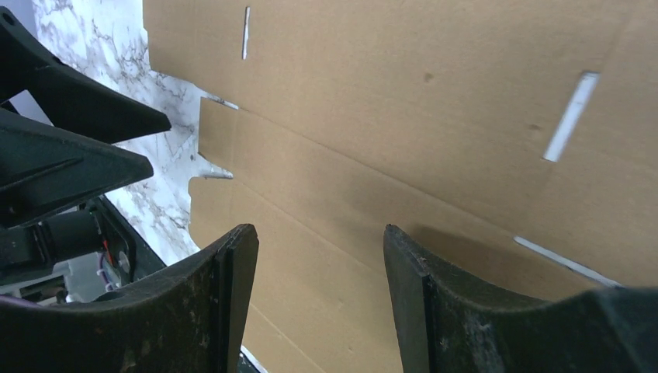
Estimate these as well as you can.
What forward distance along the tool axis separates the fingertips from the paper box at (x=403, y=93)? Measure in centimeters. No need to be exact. Approximately 4 cm
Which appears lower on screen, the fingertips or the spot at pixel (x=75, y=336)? The spot at pixel (x=75, y=336)
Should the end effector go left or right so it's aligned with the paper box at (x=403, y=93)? Right
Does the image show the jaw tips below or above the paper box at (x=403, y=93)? Below
